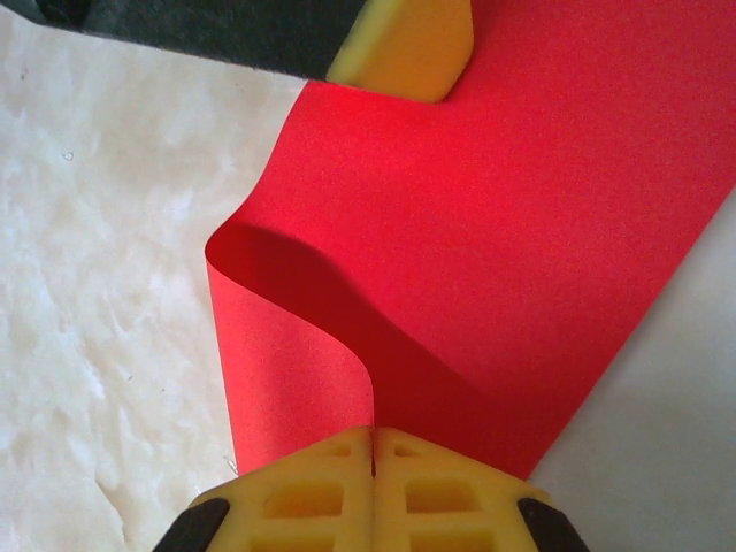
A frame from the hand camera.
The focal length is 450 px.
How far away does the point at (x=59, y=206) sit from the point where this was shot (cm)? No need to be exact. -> 18 centimetres
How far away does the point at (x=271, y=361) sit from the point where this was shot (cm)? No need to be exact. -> 12 centimetres
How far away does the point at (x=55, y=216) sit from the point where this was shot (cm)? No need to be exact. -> 18 centimetres
